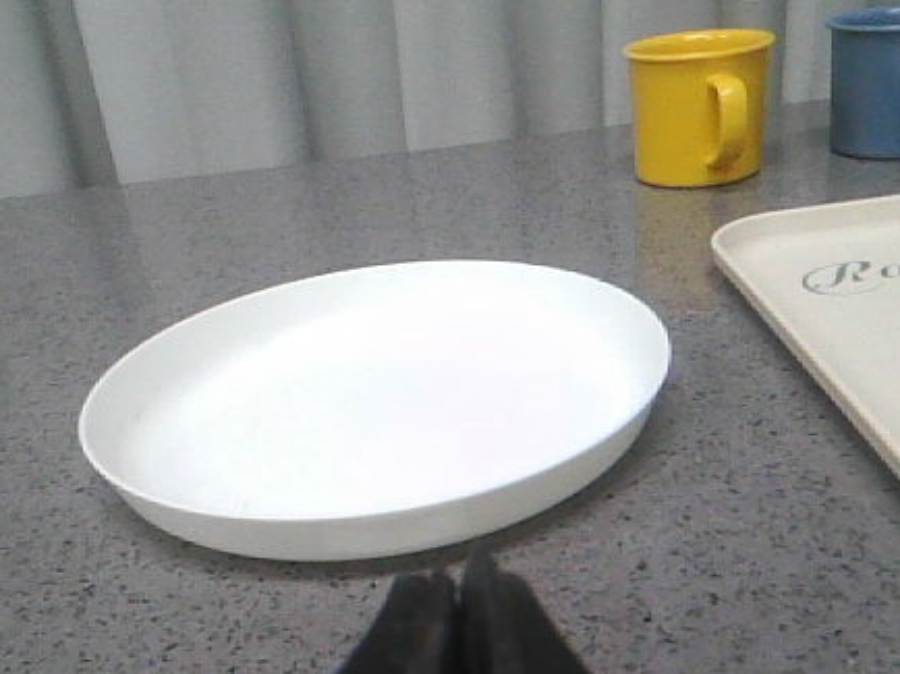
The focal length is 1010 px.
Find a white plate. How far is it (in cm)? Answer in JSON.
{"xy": [403, 407], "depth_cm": 33.8}
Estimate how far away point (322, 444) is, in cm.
32.2
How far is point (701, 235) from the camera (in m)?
0.47
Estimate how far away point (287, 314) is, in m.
0.40
